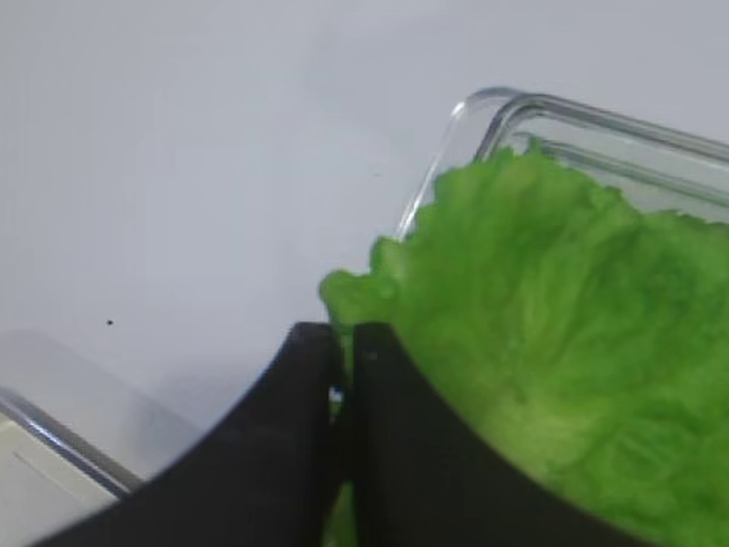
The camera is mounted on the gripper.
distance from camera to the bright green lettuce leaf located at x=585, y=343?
Roughly 159mm from the viewpoint.
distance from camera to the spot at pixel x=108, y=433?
Roughly 266mm from the viewpoint.
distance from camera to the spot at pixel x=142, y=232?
Roughly 281mm from the viewpoint.
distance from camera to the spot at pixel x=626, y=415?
Roughly 156mm from the viewpoint.
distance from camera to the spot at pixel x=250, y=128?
Roughly 273mm from the viewpoint.
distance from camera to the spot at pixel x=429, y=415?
Roughly 88mm from the viewpoint.
